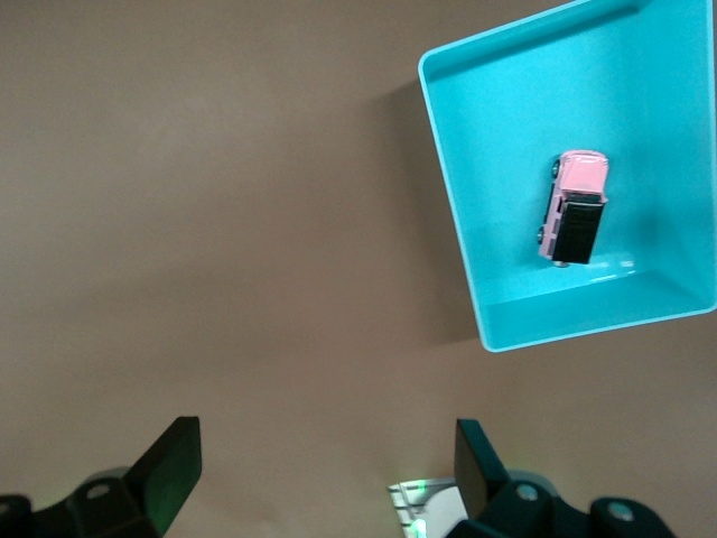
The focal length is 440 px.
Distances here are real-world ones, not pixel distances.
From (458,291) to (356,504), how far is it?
397mm

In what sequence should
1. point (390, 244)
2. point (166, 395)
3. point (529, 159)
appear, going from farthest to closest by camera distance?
1. point (166, 395)
2. point (390, 244)
3. point (529, 159)

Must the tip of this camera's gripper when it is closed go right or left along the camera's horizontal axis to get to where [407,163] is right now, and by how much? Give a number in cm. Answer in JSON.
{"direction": "right", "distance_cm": 6.5}

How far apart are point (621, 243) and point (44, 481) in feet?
3.269

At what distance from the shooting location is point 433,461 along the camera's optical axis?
63.9 centimetres

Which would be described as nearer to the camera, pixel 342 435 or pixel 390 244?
pixel 390 244

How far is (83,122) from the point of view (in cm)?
54.5

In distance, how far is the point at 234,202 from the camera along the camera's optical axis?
0.551m

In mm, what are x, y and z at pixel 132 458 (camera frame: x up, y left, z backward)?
(-317, 384, -723)

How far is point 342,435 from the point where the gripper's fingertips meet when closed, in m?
0.517

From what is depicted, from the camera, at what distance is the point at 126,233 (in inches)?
23.13

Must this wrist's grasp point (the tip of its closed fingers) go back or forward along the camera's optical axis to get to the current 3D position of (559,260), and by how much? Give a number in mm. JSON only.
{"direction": "forward", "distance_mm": 296}

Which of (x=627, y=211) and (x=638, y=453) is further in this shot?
(x=638, y=453)

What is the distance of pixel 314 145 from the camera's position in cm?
51.4

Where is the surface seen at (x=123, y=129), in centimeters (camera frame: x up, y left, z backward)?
(17.8, 29.8, -54.0)

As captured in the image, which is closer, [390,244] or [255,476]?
[390,244]

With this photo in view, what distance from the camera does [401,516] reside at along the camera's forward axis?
2.145 ft

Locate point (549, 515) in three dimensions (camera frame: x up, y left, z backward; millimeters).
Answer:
(-56, -43, -98)

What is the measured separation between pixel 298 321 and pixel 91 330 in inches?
12.85

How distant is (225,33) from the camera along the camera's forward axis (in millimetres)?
487

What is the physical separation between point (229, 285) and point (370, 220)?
0.216m

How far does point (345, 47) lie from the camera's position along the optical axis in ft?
1.559

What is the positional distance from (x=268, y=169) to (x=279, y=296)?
0.167 m

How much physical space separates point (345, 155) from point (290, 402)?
36.5 cm

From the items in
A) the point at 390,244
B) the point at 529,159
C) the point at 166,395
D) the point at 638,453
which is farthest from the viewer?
the point at 166,395

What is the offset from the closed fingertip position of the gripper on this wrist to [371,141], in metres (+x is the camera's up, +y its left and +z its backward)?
(0.210, -0.023, -0.340)

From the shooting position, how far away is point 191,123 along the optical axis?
1.727ft
